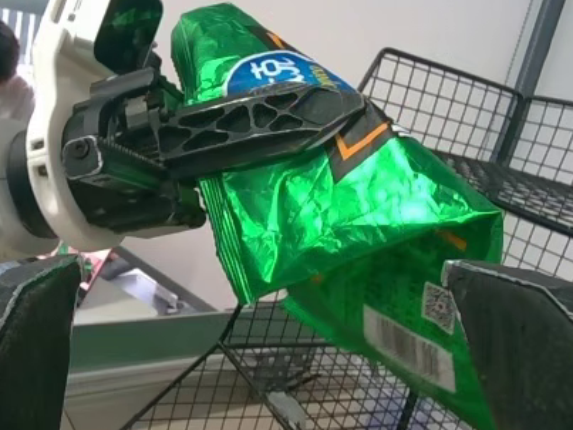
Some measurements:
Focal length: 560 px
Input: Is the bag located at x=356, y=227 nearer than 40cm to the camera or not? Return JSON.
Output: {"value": true}
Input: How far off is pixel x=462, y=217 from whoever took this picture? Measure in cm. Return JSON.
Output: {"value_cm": 15.0}
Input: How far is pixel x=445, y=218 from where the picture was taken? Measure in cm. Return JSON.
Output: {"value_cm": 15.1}
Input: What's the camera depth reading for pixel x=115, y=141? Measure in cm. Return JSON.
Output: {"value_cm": 19.1}
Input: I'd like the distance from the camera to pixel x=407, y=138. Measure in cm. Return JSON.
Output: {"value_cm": 17.2}
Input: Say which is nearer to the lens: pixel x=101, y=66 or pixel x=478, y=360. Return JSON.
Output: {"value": "pixel x=478, y=360"}
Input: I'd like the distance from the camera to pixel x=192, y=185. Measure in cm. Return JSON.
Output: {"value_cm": 20.0}
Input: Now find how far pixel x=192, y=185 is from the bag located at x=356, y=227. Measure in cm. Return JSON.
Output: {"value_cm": 6.7}
